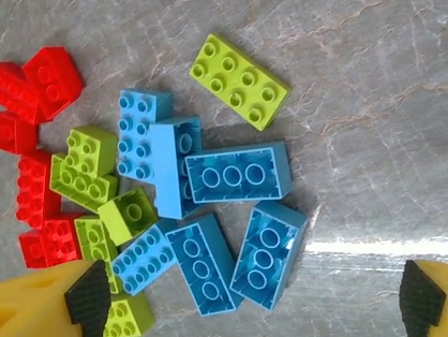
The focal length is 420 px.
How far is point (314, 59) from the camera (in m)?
0.25
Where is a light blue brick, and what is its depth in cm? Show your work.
Pixel: (146, 258)
Edges: (135, 239), (162, 272)
Size in the image = sqrt((162 - 135)**2 + (272 - 239)**2) = 43 px
True size ~ 3.2 cm
Distance = focal length * true size / size in the image = 420 * 3.2 / 43 = 31.3 cm
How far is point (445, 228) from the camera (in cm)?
23.3
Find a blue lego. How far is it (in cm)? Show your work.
Pixel: (274, 232)
Edges: (252, 300), (283, 205)
Size in the image = sqrt((283 - 252)**2 + (300 - 205)**2) = 100 px
True size ~ 6.7 cm
Distance = focal length * true size / size in the image = 420 * 6.7 / 100 = 28.1 cm
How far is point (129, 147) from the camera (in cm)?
29.5
